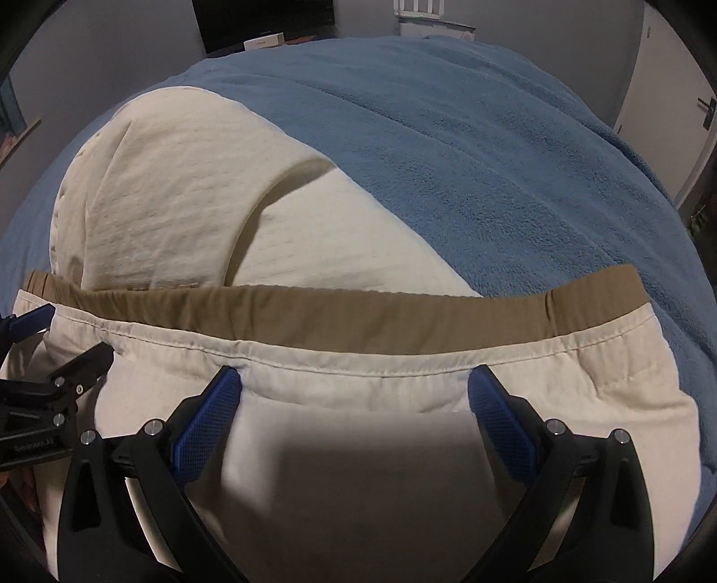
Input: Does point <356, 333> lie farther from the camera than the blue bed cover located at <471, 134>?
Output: No.
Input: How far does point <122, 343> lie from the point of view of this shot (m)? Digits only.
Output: 0.119
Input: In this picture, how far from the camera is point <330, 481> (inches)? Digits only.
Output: 3.7
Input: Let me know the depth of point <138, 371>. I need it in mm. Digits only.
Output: 114
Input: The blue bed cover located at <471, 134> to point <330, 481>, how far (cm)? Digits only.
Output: 25.5
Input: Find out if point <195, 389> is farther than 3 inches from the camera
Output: Yes.
